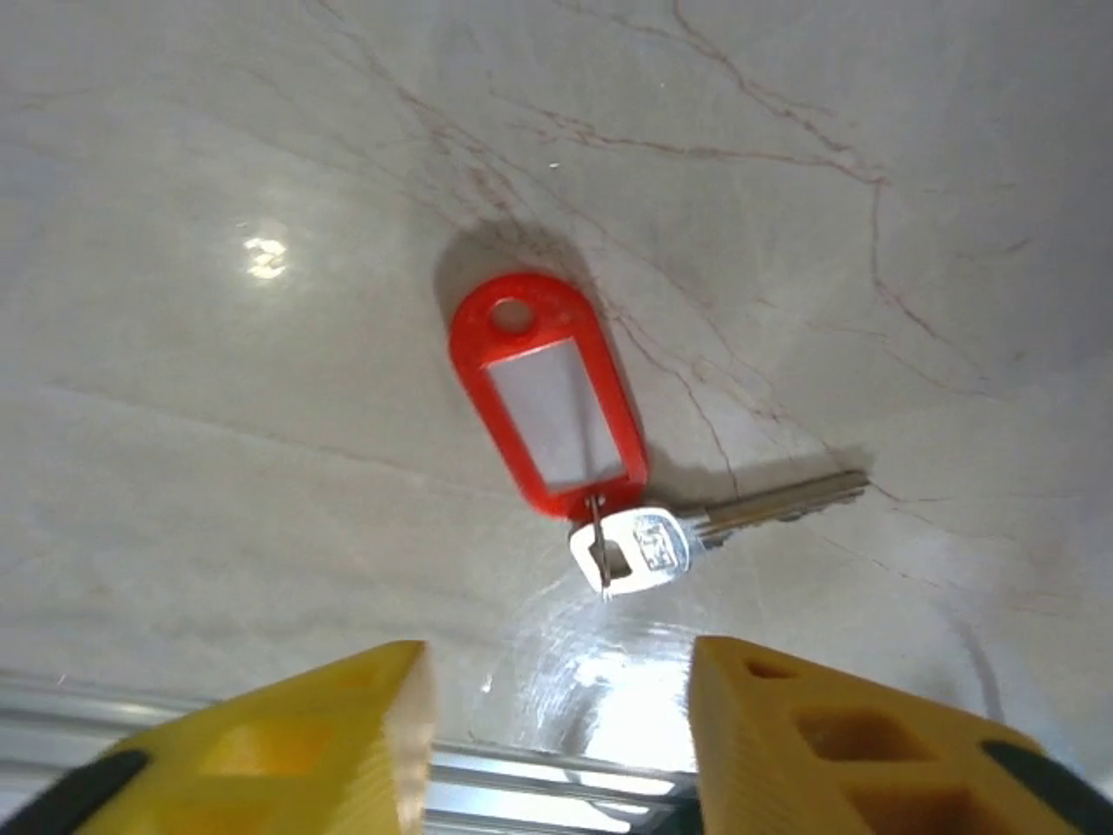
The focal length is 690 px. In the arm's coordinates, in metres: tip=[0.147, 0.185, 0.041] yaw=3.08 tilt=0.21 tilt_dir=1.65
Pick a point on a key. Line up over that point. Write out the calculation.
Key: pixel (635, 543)
Spot straight below the gripper: (550, 496)
Error right in the picture ~ 0.016 m
Error up in the picture ~ -0.011 m
Picture right, in the arm's axes = (cos(yaw), sin(yaw)) = (cos(3.08), sin(3.08)) = (-0.998, 0.062)
Picture up, in the arm's axes = (-sin(yaw), cos(yaw)) = (-0.062, -0.998)
Move = error right * picture right + error up * picture up = 0.016 * (-0.998, 0.062) + (-0.011) * (-0.062, -0.998) = (-0.015, 0.012) m
Target = tip + move = (0.147, 0.185) + (-0.015, 0.012) = (0.132, 0.197) m
Distance to move = sqrt((-0.015)**2 + 0.012**2) = 0.019 m
Lined up before moving (within 0.02 m)? 0.019 < 0.02, so yes
